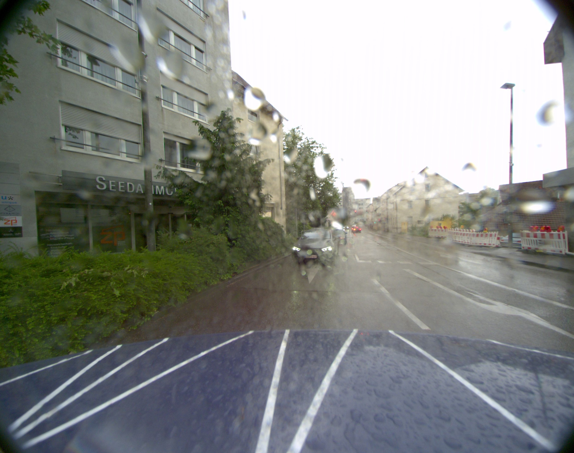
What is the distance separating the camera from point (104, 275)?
328cm

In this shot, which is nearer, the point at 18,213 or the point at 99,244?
the point at 18,213

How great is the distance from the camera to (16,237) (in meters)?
5.79

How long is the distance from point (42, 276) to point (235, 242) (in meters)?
4.29

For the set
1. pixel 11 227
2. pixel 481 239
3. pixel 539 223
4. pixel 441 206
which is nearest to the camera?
pixel 11 227

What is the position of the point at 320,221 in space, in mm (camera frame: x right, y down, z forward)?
(6269, -1392, 39508)

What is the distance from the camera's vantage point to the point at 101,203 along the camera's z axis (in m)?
8.86

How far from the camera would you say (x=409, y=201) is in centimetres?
3691

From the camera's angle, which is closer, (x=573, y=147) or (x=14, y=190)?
(x=14, y=190)

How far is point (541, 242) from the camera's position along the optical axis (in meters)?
9.59

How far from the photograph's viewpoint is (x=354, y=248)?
15761 mm

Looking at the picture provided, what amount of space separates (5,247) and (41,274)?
5209 millimetres

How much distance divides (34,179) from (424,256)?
44.4m

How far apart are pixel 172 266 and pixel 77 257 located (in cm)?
784

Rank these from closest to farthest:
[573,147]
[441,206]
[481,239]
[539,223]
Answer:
[573,147]
[481,239]
[539,223]
[441,206]

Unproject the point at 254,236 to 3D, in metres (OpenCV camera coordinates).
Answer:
(-1.30, 0.30, 7.76)

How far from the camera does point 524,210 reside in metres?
24.9

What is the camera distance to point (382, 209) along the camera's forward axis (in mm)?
55120

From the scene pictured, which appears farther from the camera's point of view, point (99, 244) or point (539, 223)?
point (539, 223)

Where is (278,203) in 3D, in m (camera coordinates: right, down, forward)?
(-0.89, -2.27, 17.87)

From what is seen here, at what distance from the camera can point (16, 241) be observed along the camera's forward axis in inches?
228

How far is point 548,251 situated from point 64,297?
1629 cm

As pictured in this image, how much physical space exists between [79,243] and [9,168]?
394cm
